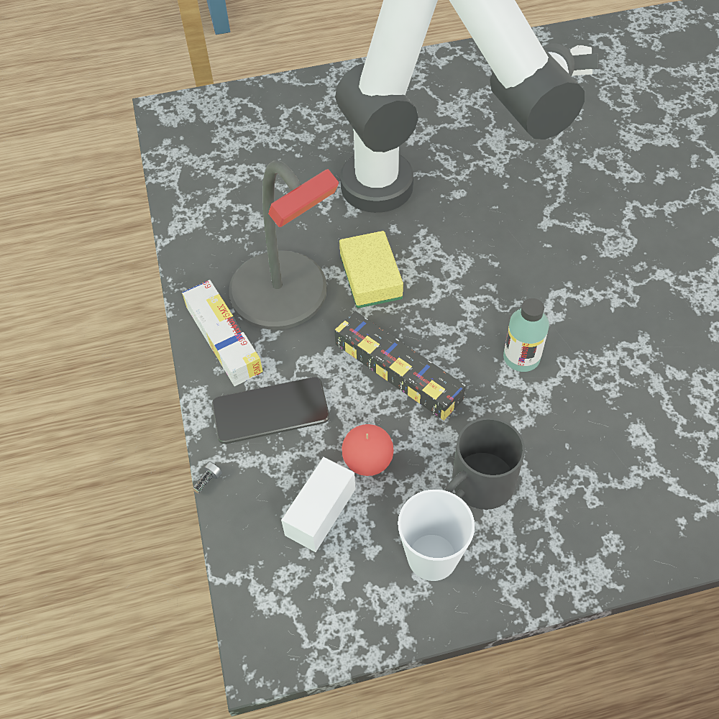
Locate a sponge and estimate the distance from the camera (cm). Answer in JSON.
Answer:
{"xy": [371, 269], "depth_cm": 131.1}

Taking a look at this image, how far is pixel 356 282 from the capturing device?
51.10 inches

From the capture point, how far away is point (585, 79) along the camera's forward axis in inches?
63.33

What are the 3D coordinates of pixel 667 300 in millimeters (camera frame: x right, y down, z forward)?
(466, -90, 1313)

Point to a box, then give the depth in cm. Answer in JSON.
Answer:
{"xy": [400, 365], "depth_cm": 121.2}

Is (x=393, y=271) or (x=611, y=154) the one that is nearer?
(x=393, y=271)

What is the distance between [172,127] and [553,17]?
6.570 ft

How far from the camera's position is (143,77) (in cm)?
295.1

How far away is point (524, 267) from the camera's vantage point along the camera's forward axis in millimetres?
1356

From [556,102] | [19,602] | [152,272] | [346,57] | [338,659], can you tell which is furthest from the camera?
[346,57]

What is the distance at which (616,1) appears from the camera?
3130 millimetres

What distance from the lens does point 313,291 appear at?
4.317ft

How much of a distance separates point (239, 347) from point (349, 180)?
0.370 metres

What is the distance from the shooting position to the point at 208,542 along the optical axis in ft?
3.642

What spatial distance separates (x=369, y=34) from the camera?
3.056m

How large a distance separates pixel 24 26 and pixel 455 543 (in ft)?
9.272

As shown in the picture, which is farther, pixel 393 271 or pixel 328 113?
pixel 328 113

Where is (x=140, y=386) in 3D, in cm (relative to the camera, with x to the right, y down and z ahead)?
(-56.5, 7.0, 224.0)

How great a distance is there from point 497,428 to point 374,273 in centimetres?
33.2
